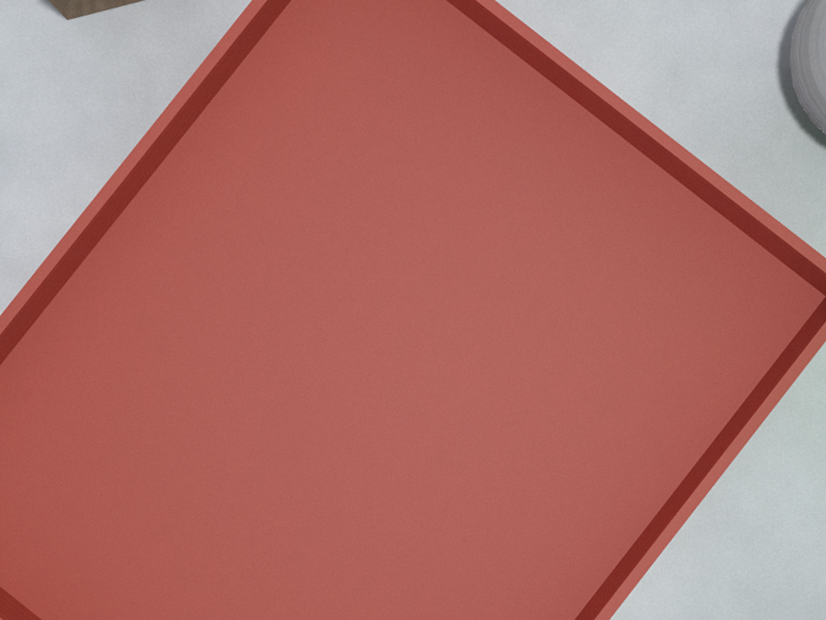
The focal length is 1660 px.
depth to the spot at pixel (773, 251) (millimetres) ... 483
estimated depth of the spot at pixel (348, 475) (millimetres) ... 485
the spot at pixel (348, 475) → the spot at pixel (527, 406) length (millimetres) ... 56
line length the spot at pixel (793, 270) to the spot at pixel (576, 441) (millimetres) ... 81
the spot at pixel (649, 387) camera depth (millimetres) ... 487
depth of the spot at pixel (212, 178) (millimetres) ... 489
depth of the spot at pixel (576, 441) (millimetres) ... 486
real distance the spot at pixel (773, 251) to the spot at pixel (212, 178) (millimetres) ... 166
